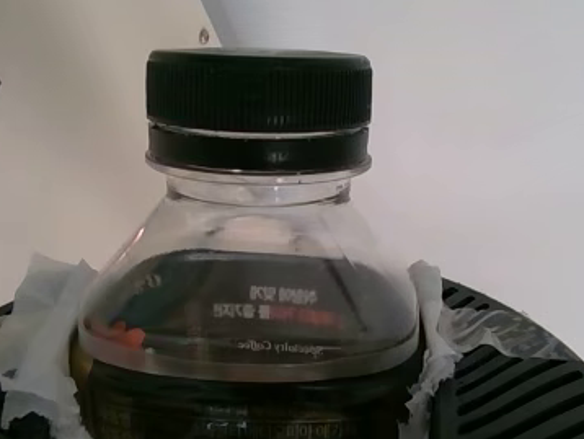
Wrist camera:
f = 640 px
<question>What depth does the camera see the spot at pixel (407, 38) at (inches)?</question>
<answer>Depth: 24 in.</answer>
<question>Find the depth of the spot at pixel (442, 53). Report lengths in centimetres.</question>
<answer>Roughly 62 cm.</answer>
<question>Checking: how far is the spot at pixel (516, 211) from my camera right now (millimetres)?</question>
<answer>The camera is 792 mm from the spot at pixel (516, 211).</answer>
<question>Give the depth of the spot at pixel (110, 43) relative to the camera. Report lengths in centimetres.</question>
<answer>About 51 cm from the camera.</answer>
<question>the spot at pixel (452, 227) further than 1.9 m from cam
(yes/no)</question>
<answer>no</answer>
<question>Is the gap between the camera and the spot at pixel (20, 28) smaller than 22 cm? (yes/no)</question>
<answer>no</answer>
